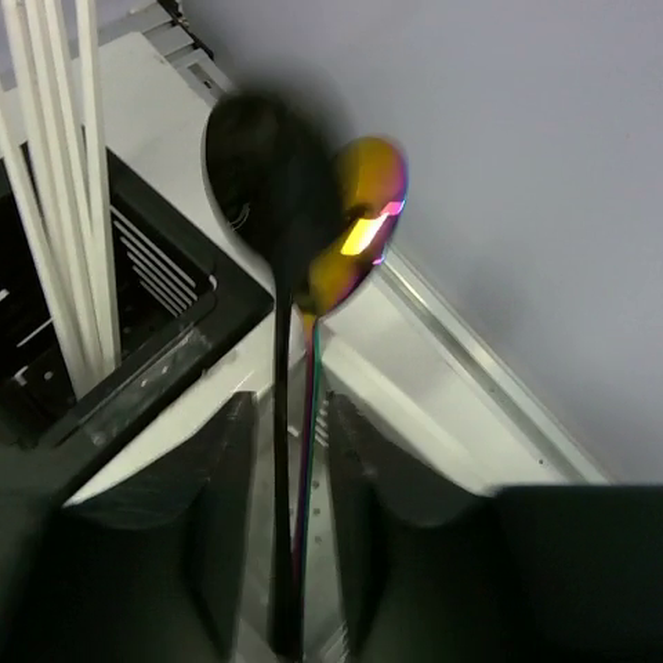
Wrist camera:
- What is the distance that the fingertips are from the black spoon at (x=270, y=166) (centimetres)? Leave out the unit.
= 6
